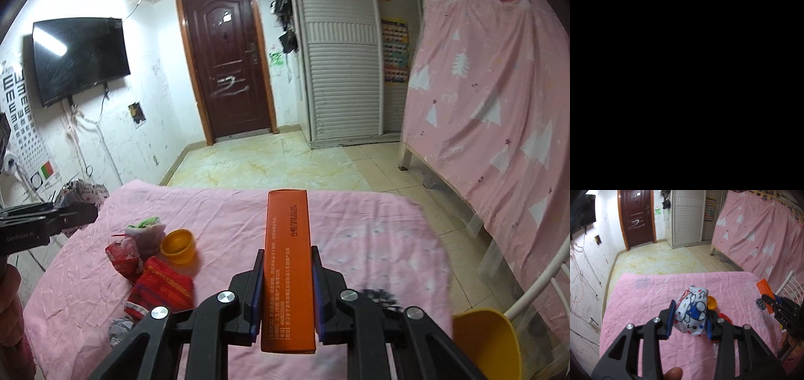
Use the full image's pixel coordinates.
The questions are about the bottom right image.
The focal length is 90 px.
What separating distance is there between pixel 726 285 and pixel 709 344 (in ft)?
0.63

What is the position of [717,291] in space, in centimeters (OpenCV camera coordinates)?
(8.7, 2.8, 26.3)

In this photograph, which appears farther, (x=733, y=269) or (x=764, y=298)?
(x=733, y=269)

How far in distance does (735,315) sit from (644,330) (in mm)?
227

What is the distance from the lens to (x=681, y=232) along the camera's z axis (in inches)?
70.48

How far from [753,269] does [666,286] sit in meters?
1.30

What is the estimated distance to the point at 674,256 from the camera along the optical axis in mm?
1761

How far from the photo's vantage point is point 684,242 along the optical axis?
78.41 inches

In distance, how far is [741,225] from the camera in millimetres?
1016

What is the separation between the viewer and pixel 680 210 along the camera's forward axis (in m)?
1.39

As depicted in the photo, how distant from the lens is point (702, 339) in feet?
0.55

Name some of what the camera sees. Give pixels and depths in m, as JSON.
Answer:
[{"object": "crumpled white cartoon-print wrapper", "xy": [692, 312], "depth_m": 0.090}, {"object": "pink-covered table", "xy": [643, 301], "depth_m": 0.223}]

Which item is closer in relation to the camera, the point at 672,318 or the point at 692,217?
the point at 672,318

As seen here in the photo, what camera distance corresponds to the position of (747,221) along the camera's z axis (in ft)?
2.95

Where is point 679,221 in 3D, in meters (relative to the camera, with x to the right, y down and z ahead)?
(-0.183, -1.269, 1.567)

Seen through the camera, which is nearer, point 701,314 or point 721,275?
point 701,314

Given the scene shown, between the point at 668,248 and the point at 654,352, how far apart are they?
2.15 m

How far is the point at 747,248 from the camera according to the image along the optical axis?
1.07m
